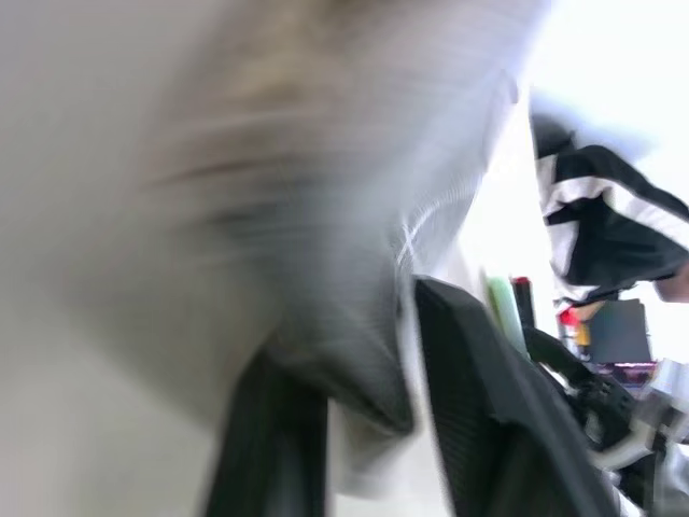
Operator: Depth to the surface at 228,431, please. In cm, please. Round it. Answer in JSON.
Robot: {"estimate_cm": 6}
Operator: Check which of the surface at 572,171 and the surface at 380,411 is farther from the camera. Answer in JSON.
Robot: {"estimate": "surface at 572,171"}
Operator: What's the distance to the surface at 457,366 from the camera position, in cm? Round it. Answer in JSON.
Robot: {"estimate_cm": 7}
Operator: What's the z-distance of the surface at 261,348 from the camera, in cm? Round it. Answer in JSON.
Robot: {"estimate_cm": 7}
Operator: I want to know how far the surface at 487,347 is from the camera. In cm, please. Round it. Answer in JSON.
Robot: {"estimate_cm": 7}
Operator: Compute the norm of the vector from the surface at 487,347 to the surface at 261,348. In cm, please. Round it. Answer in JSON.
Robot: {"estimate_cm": 4}
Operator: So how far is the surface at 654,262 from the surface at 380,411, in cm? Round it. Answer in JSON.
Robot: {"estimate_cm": 102}
